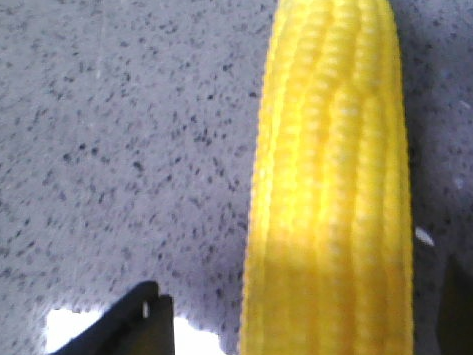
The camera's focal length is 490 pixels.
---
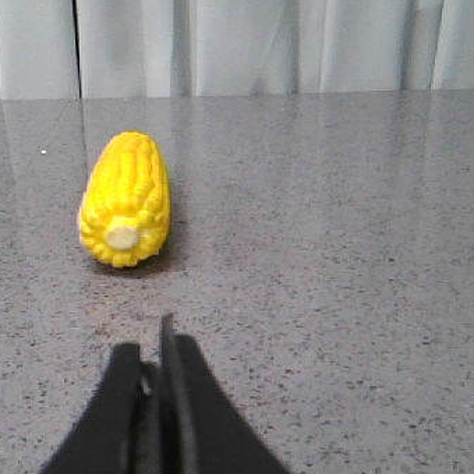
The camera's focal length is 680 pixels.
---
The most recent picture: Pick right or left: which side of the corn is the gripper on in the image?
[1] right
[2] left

[1]

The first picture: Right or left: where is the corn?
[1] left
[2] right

[2]

